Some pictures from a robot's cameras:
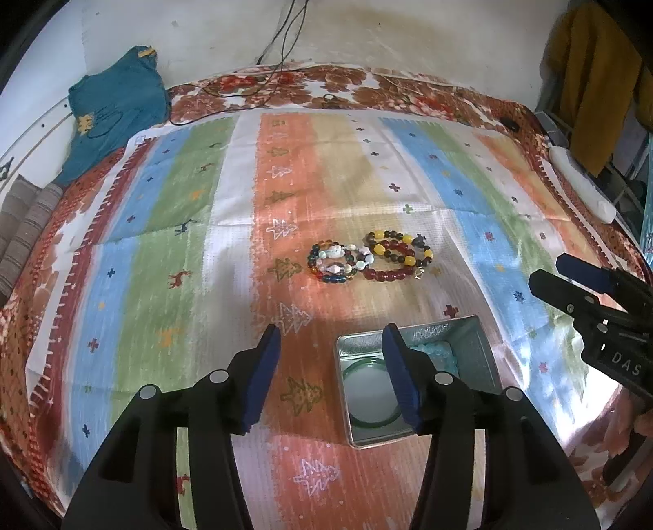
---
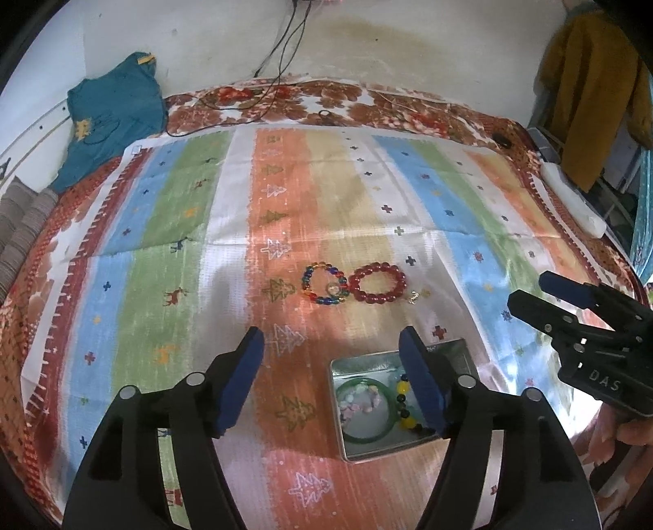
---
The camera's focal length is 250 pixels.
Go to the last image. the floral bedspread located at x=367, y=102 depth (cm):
72
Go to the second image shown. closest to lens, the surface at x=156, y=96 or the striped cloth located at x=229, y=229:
striped cloth located at x=229, y=229
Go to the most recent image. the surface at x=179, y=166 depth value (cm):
44
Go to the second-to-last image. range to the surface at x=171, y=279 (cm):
27
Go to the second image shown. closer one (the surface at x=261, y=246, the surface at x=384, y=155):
surface at x=261, y=246
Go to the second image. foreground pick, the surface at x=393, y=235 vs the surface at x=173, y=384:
surface at x=173, y=384
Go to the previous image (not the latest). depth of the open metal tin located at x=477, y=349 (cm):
20
